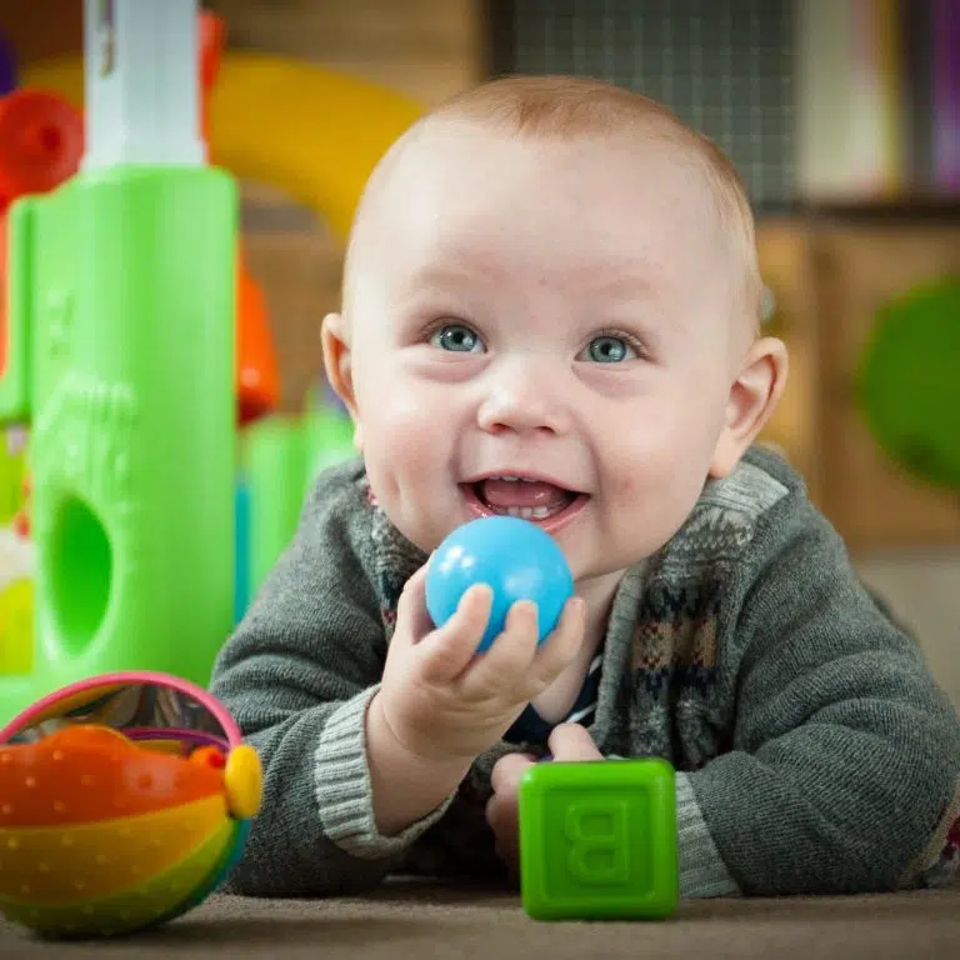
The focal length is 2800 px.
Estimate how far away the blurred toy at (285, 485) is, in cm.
153.2
